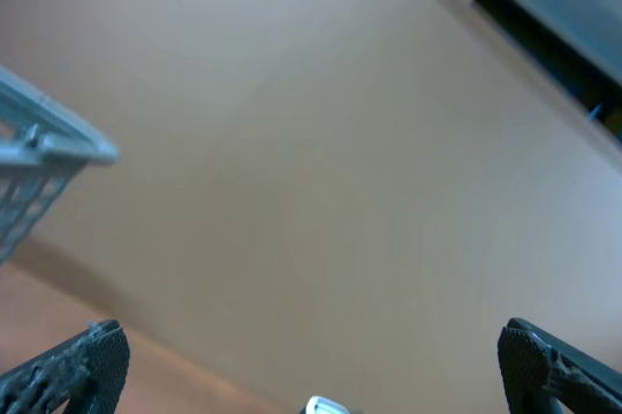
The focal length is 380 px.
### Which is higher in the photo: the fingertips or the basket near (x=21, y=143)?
the basket near (x=21, y=143)

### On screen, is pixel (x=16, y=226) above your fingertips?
yes

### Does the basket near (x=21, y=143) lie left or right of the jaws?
left

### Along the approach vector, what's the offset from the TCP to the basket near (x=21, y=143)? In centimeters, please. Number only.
15.1

